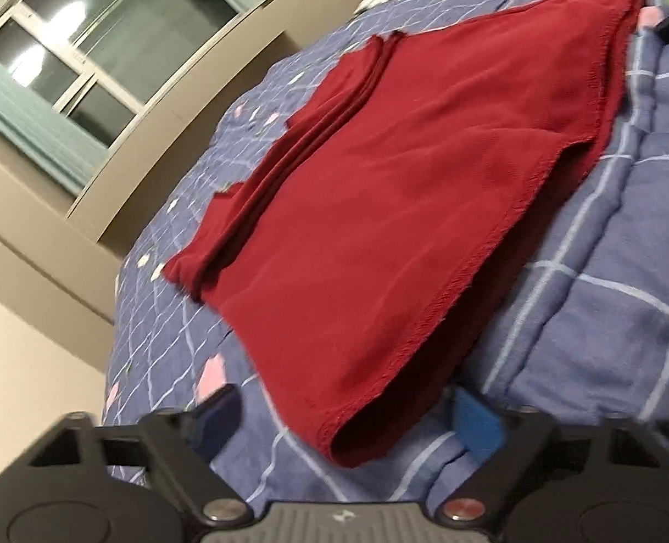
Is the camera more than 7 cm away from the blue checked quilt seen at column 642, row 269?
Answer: yes
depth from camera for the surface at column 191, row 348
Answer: approx. 38.2 cm
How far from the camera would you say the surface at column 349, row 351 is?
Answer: approx. 16.0 cm
